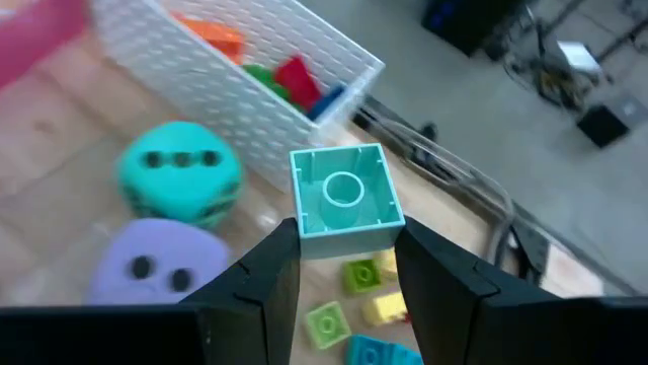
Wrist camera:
Question: A horizontal line sweeps down the photo from the top edge. Which of the teal block @ (x=347, y=207) or the small yellow block @ (x=383, y=309) does it touch first?
Answer: the teal block

Question: In the camera image, does the small yellow block @ (x=383, y=309) fail to be on the gripper's right?
Answer: no

